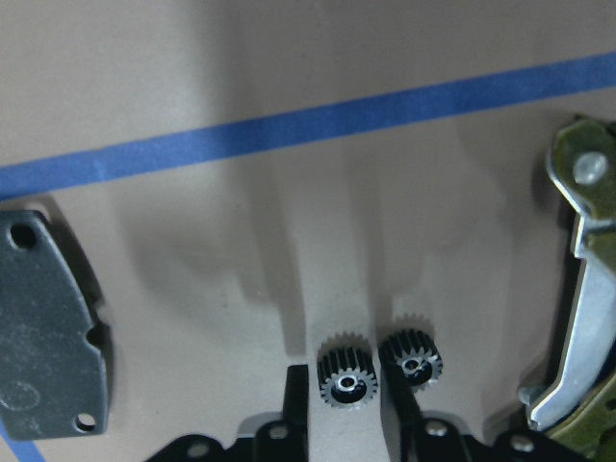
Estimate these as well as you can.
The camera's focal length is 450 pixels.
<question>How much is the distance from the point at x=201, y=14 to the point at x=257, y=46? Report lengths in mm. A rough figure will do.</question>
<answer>16 mm.</answer>
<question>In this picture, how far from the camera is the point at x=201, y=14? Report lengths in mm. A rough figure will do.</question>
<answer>115 mm.</answer>
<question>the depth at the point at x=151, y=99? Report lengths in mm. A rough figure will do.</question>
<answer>123 mm.</answer>
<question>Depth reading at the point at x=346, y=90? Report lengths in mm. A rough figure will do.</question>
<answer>127 mm.</answer>
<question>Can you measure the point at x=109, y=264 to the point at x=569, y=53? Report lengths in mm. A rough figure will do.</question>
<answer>152 mm.</answer>
